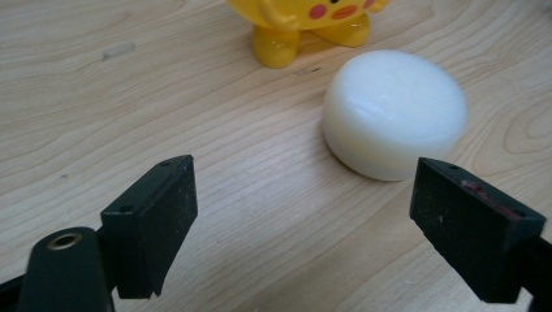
Tell me the width of the round white puck-shaped block in the real world. (in cm) Return JSON.
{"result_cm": 6.3}
Camera-to-yellow cartoon-faced bowl range, in cm? Return JSON.
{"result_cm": 16.1}
